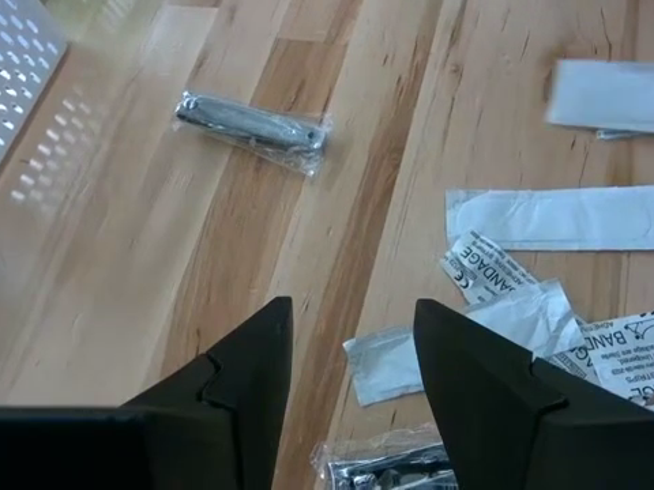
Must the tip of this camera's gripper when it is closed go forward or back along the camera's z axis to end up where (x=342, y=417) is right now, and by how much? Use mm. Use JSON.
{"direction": "forward", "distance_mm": 69}

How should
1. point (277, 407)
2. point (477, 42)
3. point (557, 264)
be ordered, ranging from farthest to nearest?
point (477, 42) > point (557, 264) > point (277, 407)

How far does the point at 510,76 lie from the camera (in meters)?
0.218

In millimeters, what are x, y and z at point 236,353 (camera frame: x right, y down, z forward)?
(-16, 18, 75)

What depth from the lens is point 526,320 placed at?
0.572 ft

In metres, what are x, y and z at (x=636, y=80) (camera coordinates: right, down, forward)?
(0.142, -0.075, 0.204)

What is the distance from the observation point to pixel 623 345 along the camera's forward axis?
16.9 centimetres

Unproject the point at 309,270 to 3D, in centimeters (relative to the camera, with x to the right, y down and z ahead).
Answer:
(-0.8, 1.1, 20.2)

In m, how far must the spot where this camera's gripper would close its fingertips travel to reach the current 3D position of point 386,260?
0.091

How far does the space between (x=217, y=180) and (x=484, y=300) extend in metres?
0.141

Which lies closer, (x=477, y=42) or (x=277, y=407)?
(x=277, y=407)

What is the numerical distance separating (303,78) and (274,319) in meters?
0.182

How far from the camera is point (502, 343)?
8.0cm

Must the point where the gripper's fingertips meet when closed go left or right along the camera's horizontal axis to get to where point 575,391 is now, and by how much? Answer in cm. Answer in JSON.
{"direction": "right", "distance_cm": 2.9}

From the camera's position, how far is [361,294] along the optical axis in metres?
0.194

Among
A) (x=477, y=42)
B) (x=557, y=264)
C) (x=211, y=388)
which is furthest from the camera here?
(x=477, y=42)

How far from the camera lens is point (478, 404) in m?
0.074

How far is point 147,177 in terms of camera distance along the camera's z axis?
235mm

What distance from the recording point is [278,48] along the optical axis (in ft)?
0.819

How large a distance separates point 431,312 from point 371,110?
0.503 feet

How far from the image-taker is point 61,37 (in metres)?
0.269

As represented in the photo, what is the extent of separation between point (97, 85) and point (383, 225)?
0.198 metres

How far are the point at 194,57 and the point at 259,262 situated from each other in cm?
13.7

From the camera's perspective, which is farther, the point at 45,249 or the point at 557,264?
the point at 45,249

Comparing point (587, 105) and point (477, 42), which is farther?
point (477, 42)

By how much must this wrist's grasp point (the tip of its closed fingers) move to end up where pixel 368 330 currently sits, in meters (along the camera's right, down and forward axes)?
(0.010, 0.016, 0.079)
